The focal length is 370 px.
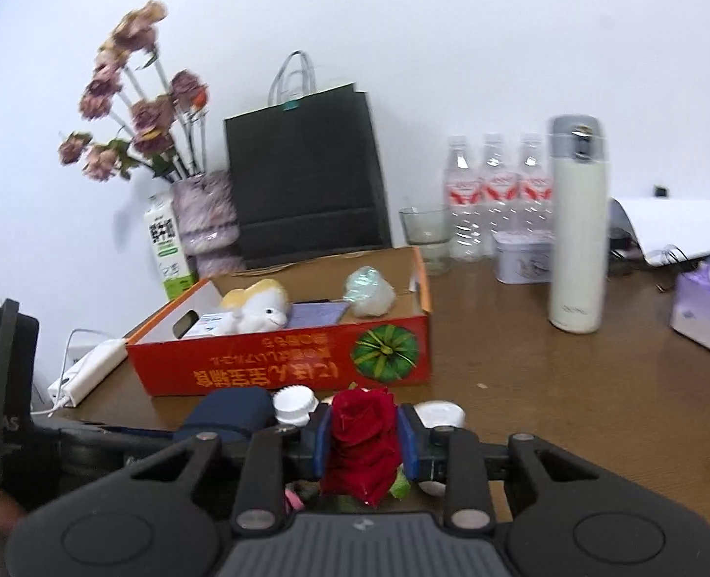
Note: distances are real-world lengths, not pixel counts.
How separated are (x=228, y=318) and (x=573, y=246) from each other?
401 millimetres

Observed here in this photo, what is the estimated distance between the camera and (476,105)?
559 millimetres

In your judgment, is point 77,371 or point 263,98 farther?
point 263,98

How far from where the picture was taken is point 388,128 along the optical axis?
610 millimetres

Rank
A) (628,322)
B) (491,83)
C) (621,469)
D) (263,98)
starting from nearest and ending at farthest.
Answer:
(621,469)
(628,322)
(491,83)
(263,98)

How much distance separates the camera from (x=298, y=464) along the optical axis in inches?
3.44

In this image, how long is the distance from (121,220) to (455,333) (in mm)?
856

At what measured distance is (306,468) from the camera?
8.7 centimetres

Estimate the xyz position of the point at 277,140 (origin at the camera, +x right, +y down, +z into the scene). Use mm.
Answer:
(-128, -246, 561)

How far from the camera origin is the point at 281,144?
561 millimetres

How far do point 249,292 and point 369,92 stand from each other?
16.17 inches

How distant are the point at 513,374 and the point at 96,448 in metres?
0.323

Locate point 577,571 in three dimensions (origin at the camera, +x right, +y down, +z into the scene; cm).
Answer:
(3.2, 4.0, 3.3)

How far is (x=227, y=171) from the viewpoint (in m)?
0.630

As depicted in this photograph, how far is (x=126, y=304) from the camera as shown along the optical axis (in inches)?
35.03

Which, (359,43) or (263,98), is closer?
(359,43)

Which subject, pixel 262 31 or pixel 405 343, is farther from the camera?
pixel 262 31

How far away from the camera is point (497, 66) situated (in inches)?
20.55

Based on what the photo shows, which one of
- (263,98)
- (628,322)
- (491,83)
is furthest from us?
(263,98)

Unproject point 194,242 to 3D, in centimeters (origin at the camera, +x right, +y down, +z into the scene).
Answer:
(-29.7, -9.0, 63.2)

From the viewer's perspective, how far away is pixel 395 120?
23.67 inches

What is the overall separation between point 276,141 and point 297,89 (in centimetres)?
14.3

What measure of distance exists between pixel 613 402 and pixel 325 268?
401mm
